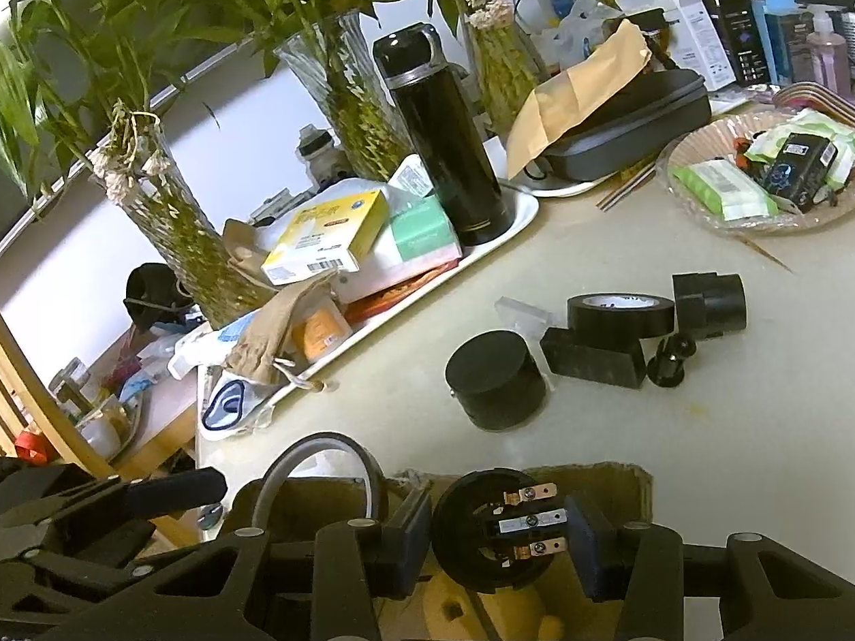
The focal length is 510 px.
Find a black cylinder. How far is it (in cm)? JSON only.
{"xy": [497, 379], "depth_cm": 31.6}
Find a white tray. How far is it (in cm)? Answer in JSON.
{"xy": [522, 214], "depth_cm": 53.1}
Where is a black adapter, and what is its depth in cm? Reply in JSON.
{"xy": [708, 305], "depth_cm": 30.3}
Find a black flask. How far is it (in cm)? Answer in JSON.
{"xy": [448, 140], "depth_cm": 45.7}
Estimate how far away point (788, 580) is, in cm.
7.3
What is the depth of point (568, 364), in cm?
34.0
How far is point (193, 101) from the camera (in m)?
0.809
